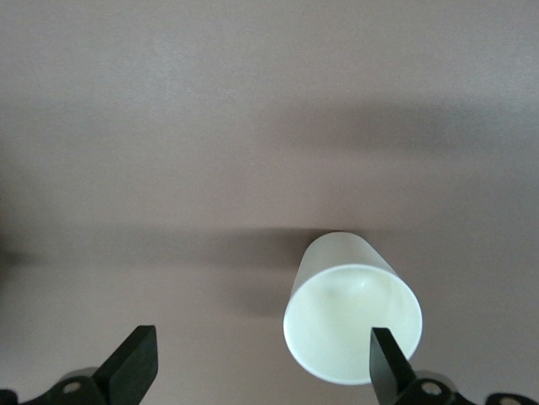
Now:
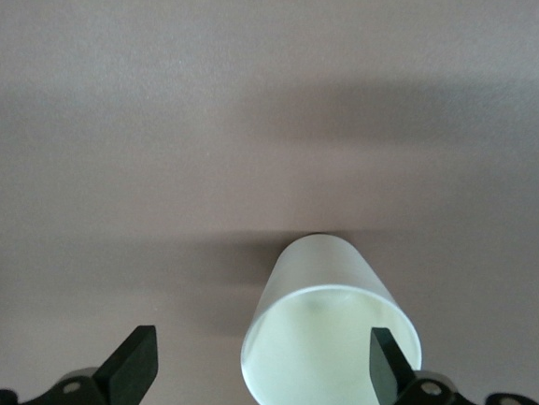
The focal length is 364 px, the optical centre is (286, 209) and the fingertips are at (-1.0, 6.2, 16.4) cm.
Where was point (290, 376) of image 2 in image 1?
[319, 343]
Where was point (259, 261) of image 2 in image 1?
[289, 252]
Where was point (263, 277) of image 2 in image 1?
[294, 266]
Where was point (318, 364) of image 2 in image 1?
[340, 336]
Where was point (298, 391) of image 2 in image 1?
[325, 354]
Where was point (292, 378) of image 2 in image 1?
[320, 345]
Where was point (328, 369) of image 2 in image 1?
[348, 340]
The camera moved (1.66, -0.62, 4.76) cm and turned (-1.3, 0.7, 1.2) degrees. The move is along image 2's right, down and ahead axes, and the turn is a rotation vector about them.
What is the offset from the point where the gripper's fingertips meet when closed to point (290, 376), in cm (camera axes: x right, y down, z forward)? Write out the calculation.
In image 1: (319, 343)
Lens distortion: small
With the camera's turn undone = (319, 343) rotated by (1.3, -0.7, -1.2) degrees = (317, 333)
Disparity in y = 333 - 376 = -43 px
Pixels from centre = 333 - 209 = 124 px
Depth = (focal length · move down - pixels from centre · move ahead) / disparity = (364 · (-0.62) - 124 · 4.76) / (-43) = (-225.68 - 590.24) / (-43) = -815.92 / (-43) = 19.0 cm
Right of the camera = (x - centre x) · depth / focal length = (290 - 286) · 19.0 / 364 = 0.2 cm
Down from the camera = (y - centre y) · depth / focal length = (376 - 209) · 19.0 / 364 = 8.7 cm
From the fingertips = (right, down, depth) - fingertips = (0.2, 8.7, 19.0) - (-1.0, 6.2, 16.4) = (1.2, 2.5, 2.6) cm
Is that point where the fingertips would close? no
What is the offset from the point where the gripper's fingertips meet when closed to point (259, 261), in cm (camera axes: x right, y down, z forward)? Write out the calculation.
In image 1: (289, 252)
Lens distortion: small
With the camera's turn undone = (289, 252) rotated by (1.3, -0.7, -1.2) degrees = (285, 244)
Disparity in x = 285 - 259 = 26 px
Pixels from centre = 285 - 286 = -1 px
Depth = (focal length · move right - pixels from centre · move ahead) / disparity = (364 · 1.66 - (-1) · 4.76) / 26 = (604.24 - (-4.76)) / 26 = 609 / 26 = 23.4 cm
Right of the camera = (x - centre x) · depth / focal length = (259 - 286) · 23.4 / 364 = -1.7 cm
Down from the camera = (y - centre y) · depth / focal length = (261 - 209) · 23.4 / 364 = 3.3 cm
From the fingertips = (right, down, depth) - fingertips = (-1.7, 3.3, 23.4) - (-1.0, 6.2, 16.4) = (-0.7, -2.9, 7.0) cm
Is that point where the fingertips would close? no
